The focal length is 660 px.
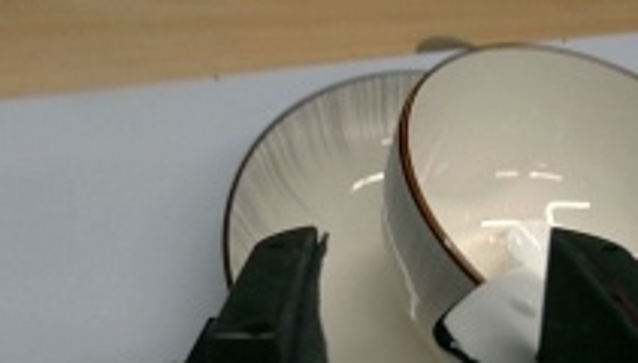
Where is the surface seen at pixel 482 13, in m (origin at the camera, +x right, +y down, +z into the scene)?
(0.101, -0.102, 0.409)

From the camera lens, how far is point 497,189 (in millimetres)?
198

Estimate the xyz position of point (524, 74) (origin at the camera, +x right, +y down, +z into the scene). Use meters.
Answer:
(0.062, -0.032, 0.198)

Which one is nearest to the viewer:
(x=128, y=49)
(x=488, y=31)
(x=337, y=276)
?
(x=337, y=276)

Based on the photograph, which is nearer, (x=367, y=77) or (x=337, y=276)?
(x=337, y=276)

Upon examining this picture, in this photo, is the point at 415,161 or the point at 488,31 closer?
the point at 415,161

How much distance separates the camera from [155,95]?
26.3cm

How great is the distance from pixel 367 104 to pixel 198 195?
2.70 inches

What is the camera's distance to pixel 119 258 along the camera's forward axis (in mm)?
207

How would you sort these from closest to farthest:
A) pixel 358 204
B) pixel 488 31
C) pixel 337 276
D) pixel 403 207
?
pixel 403 207
pixel 337 276
pixel 358 204
pixel 488 31

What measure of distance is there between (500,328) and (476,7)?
33.1 centimetres

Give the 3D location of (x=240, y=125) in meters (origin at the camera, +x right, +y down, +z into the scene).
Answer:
(-0.030, -0.021, 0.261)

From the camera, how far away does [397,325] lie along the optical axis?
0.202 m

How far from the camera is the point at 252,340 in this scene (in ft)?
0.238

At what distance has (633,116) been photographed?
200 millimetres

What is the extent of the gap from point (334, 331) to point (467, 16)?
0.877 ft

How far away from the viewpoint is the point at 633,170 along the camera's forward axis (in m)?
0.199

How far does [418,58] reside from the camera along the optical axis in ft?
1.055

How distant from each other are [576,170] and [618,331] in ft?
0.456

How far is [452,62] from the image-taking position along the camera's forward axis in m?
0.183

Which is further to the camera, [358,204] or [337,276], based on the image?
[358,204]

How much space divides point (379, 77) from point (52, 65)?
0.475 ft

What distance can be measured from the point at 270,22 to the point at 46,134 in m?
0.150
